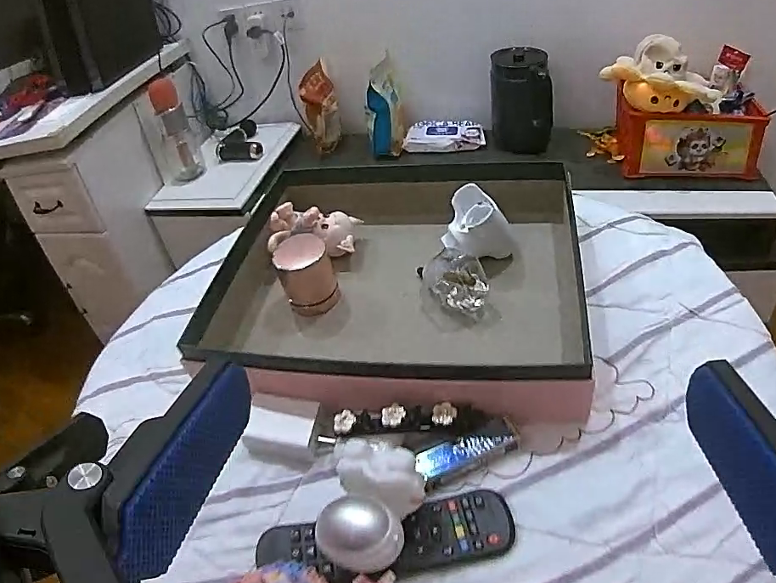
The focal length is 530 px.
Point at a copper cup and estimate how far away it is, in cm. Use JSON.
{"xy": [302, 264], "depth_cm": 38.7}
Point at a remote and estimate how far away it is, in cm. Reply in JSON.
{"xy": [458, 529], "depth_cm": 25.6}
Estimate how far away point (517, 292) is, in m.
0.42
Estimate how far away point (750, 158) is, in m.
1.04
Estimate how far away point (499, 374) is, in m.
0.30
